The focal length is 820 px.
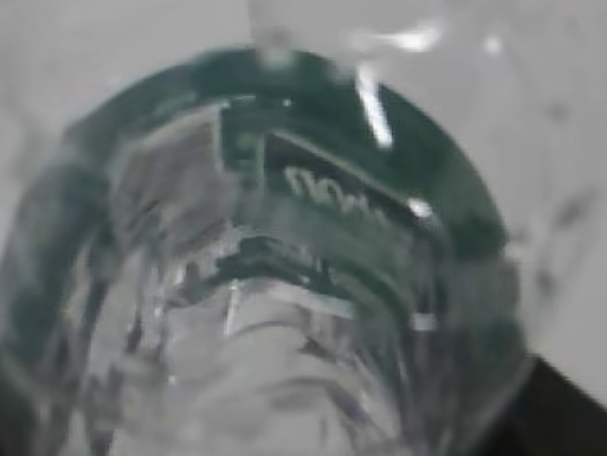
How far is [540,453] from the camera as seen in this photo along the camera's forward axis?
0.08m

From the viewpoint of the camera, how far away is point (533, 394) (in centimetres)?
9.0

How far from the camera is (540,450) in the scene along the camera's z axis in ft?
0.26

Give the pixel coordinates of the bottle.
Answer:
(256, 263)

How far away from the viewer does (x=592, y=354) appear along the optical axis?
0.42m
